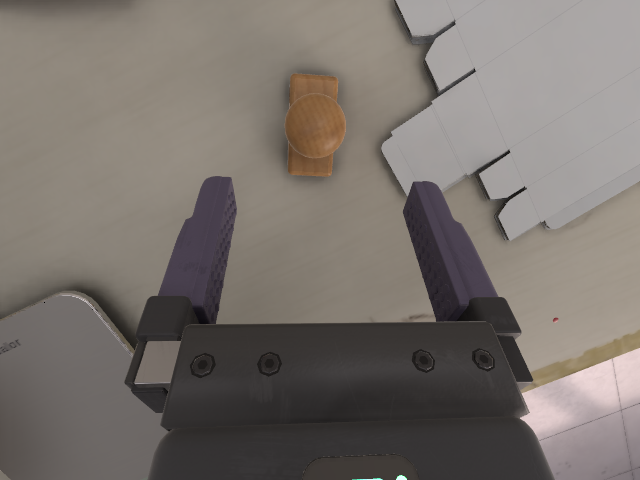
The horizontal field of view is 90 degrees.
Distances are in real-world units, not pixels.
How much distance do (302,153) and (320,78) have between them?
6.7 cm

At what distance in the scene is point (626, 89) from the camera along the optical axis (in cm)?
22.2

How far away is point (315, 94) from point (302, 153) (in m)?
0.028

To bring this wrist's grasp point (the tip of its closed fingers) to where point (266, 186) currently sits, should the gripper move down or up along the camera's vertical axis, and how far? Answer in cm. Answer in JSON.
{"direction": "up", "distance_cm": 2.1}

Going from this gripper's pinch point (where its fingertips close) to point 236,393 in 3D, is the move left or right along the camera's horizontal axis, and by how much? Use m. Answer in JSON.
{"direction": "left", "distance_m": 0.017}

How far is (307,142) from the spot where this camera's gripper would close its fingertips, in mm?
40

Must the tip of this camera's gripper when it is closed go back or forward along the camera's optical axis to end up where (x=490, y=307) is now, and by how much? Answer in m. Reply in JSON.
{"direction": "back", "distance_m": 0.043}

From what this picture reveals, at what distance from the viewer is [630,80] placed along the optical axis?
0.221 metres

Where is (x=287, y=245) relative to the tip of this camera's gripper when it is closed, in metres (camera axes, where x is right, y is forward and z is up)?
(-0.026, 0.120, -0.022)

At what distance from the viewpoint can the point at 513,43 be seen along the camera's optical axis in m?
0.209

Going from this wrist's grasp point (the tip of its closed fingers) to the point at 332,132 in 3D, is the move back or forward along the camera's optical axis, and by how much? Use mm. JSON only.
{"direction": "forward", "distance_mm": 26}

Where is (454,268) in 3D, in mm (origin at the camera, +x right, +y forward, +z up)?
(41, 97, -9)

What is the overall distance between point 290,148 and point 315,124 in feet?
0.209

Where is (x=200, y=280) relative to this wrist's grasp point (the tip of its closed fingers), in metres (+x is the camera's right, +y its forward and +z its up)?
(-0.034, -0.040, -0.029)

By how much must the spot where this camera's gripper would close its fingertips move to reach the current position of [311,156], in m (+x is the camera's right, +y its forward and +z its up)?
(-0.005, 0.034, 0.024)

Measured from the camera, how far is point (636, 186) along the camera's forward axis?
0.251 metres

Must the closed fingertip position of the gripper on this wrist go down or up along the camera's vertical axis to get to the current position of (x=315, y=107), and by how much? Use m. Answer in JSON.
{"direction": "up", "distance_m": 0.044}

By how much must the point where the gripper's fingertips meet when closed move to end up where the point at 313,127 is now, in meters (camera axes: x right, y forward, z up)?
(-0.004, 0.021, 0.034)

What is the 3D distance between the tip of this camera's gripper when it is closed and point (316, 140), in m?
0.039

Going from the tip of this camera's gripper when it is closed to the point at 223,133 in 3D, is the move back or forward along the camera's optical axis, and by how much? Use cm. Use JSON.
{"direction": "forward", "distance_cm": 9.2}
